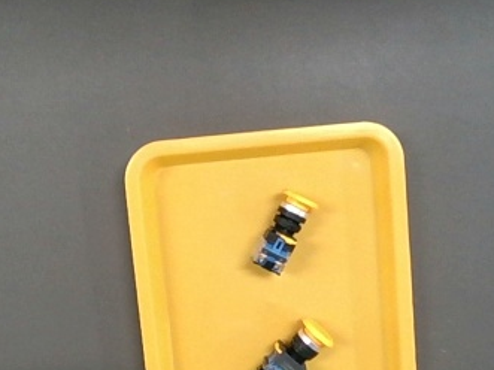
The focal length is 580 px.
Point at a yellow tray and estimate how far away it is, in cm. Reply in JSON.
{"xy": [205, 197], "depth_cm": 58.1}
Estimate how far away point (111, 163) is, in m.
0.582
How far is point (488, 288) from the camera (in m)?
0.584
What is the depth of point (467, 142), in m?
0.568
